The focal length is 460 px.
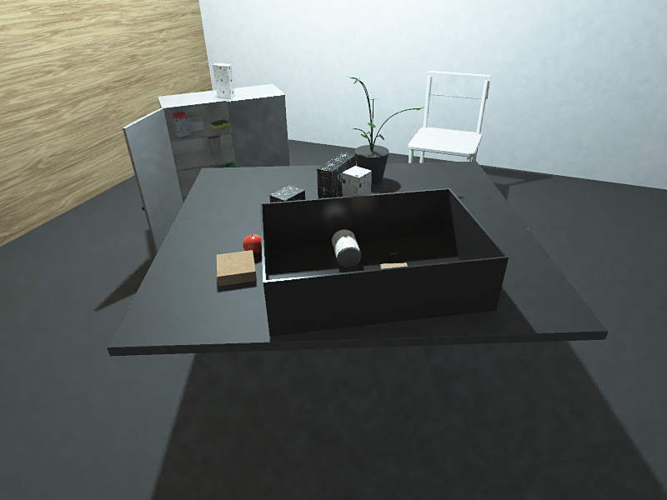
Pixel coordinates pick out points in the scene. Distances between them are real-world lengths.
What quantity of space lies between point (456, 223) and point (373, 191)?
0.497 meters

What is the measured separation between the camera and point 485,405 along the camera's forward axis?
1.851 m

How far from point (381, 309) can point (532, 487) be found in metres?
0.960

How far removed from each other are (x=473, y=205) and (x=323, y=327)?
0.868 meters

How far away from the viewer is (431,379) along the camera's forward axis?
1965 mm

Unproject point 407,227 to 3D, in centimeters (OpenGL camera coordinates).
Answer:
(24.3, 7.3, -150.7)

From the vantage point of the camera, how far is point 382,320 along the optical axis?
117.5 centimetres

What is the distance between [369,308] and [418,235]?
471mm

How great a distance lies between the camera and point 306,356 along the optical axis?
6.851 ft

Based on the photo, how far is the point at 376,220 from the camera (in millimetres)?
1473

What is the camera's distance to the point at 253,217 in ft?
5.466

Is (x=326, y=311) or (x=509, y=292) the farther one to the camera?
(x=509, y=292)

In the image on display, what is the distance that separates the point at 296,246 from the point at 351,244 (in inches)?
8.31

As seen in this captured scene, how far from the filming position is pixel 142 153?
2.261 meters

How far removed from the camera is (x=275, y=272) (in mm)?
1368

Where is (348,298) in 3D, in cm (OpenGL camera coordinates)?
(3.6, -11.9, -111.9)

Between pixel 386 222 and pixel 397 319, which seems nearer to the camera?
pixel 397 319

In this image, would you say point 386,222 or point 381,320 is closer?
point 381,320

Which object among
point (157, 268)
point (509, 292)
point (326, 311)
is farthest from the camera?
point (157, 268)

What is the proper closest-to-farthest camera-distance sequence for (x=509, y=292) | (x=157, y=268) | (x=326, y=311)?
1. (x=326, y=311)
2. (x=509, y=292)
3. (x=157, y=268)

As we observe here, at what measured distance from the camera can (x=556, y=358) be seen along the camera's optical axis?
2.056 metres

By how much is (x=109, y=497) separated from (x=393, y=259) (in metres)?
1.254

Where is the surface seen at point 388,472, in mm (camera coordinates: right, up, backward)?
(193, -787, -1616)
